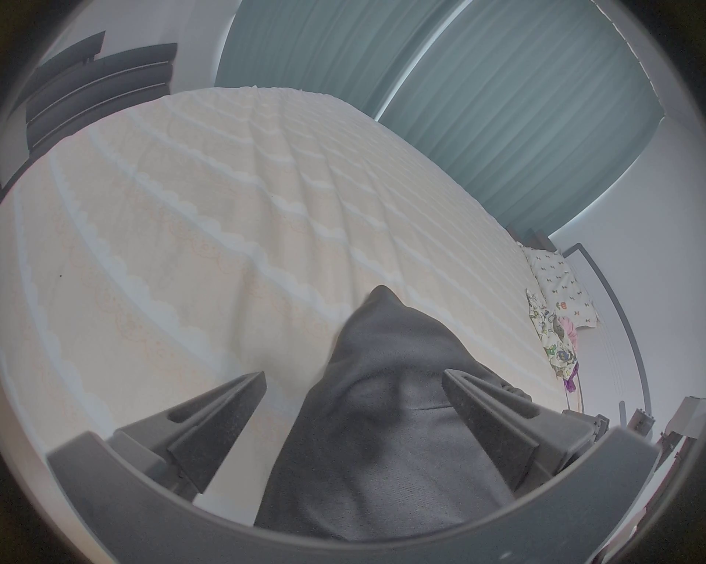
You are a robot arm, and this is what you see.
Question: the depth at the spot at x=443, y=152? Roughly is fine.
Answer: 45 inches

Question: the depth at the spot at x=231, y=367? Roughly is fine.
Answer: 4 inches

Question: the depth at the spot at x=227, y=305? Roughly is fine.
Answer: 4 inches

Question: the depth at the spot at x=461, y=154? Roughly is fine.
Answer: 44 inches

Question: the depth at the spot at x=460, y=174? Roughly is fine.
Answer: 48 inches

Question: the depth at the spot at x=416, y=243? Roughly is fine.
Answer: 11 inches

